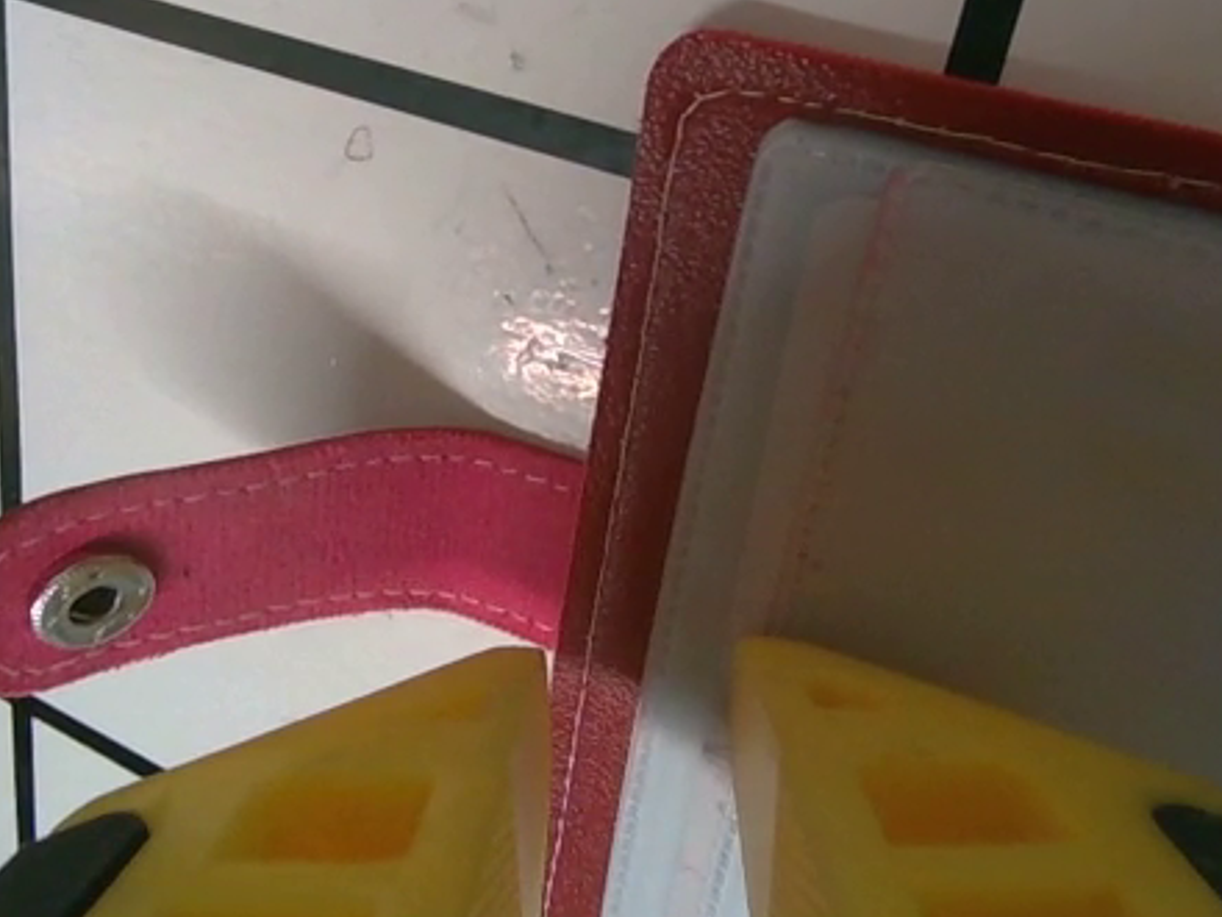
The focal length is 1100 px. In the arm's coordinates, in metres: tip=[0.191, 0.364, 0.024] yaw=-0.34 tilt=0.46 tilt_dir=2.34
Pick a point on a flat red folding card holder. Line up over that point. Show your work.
Flat red folding card holder: at (1009, 426)
Going straight down, the gripper lands at: (666, 669)
Gap right in the picture: about 0.027 m
Gap up in the picture: about 0.028 m
Picture right, in the arm's axes = (cos(yaw), sin(yaw)) = (cos(-0.34), sin(-0.34)) = (0.943, -0.333)
Picture up, in the arm's axes = (-sin(yaw), cos(yaw)) = (0.333, 0.943)
Move = gap right * picture right + gap up * picture up = 0.027 * (0.943, -0.333) + 0.028 * (0.333, 0.943) = (0.035, 0.017) m
Goal = tip + move = (0.191, 0.364) + (0.035, 0.017) = (0.226, 0.381) m
Distance to move = sqrt(0.035^2 + 0.017^2) = 0.039 m
Lined up already (within 0.02 m)? 0.039 >= 0.02, so no
